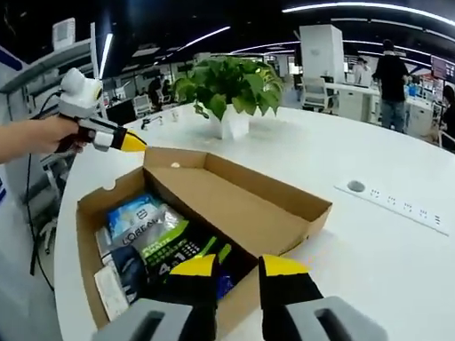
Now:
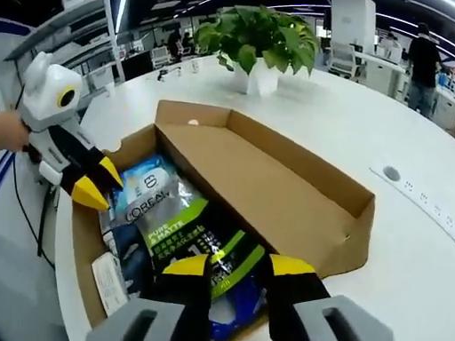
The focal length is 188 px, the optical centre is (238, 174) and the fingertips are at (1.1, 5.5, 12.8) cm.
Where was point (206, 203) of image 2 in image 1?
[187, 223]
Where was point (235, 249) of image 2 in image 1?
[210, 250]
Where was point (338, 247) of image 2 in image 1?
[298, 246]
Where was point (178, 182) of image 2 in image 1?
[165, 211]
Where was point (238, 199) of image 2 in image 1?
[215, 217]
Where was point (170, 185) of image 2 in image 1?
[158, 214]
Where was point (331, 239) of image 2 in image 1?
[293, 241]
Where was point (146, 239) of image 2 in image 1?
[140, 253]
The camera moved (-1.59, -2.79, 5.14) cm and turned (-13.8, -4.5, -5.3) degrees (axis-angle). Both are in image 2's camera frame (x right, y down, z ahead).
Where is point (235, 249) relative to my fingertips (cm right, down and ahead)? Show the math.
In image 1: (210, 250)
Lens distortion: small
Corrected for the turn = (210, 250) rotated by (13.8, 4.5, 5.3) degrees = (222, 199)
Shift in y = 199 - 249 = -50 px
Pixels from centre = 199 - 174 = 25 px
Depth = (focal length * move down - pixels from centre * move ahead) / shift = (188 * (-2.79) - 25 * 5.14) / (-50) = (-524.52 - 128.5) / (-50) = -653.02 / (-50) = 13.1 cm
Right of the camera ~ -0.2 cm
Down from the camera ~ 5.5 cm
From the fingertips = (right, down, depth) - fingertips = (-0.2, 5.5, 13.1) - (1.1, 5.5, 12.8) = (-1.3, 0.0, 0.3) cm
Would closing now pinch that exact spot? yes
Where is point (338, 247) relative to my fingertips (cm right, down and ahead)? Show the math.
In image 1: (298, 246)
Lens distortion: too large to triangulate
Estimated depth ~ 13.7 cm
Right of the camera ~ 8.7 cm
Down from the camera ~ 6.3 cm
From the fingertips = (right, down, depth) - fingertips = (8.7, 6.3, 13.7) - (1.1, 5.5, 12.8) = (7.6, 0.8, 0.9) cm
Would closing now pinch that exact spot? no
